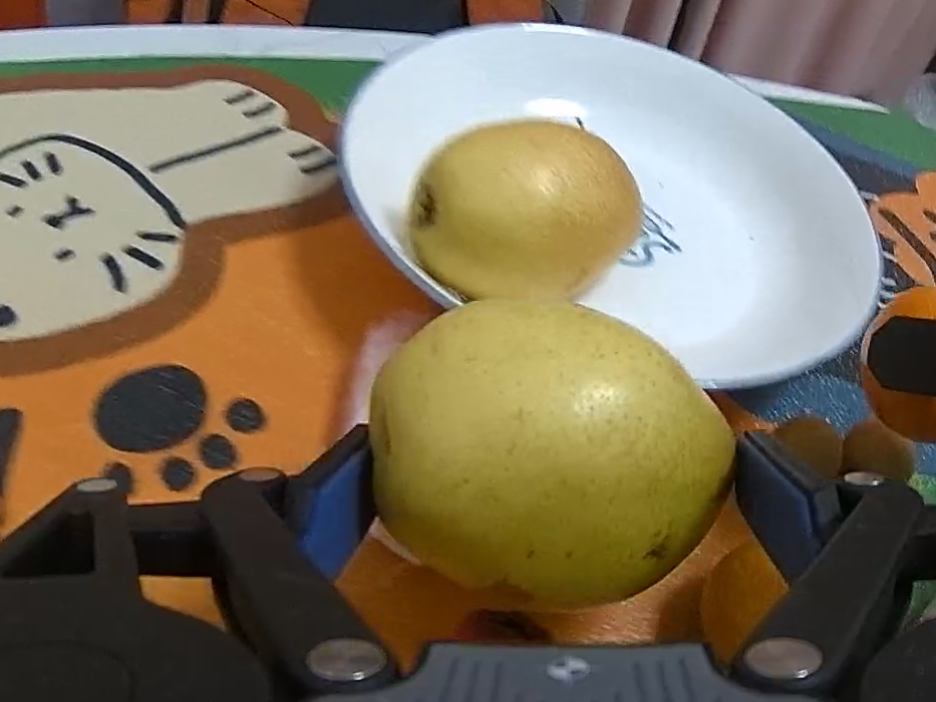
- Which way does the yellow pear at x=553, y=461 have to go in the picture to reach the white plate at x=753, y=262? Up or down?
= up
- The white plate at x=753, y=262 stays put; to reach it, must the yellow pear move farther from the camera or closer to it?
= farther
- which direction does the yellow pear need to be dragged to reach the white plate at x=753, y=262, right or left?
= right
